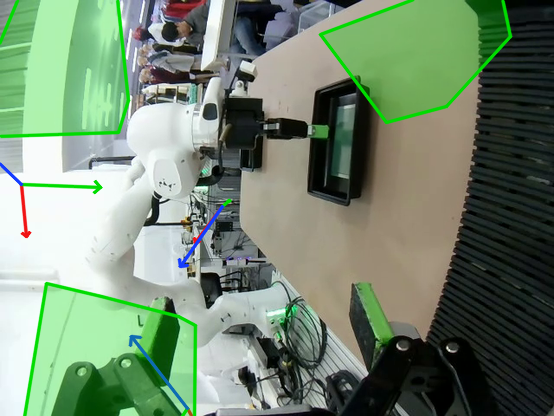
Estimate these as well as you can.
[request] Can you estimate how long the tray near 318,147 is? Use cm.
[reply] 19.7
